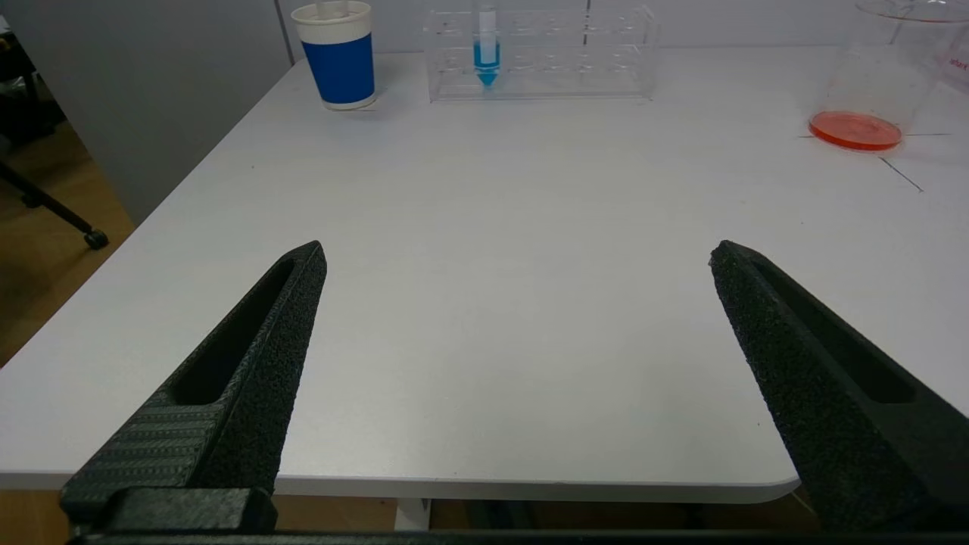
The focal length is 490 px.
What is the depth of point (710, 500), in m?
0.216
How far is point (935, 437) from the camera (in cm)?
6.7
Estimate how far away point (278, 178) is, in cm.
42.5
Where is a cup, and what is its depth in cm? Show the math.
Position in the image: (338, 46)
Edge pixels: (307, 59), (372, 52)
Apparent span = √((372 - 307)² + (59 - 52)²) = 65 px
Real span ≈ 6.6 cm
Distance from the camera = focal length × real span / apparent span = 490 × 6.6 / 65 = 49.8 cm
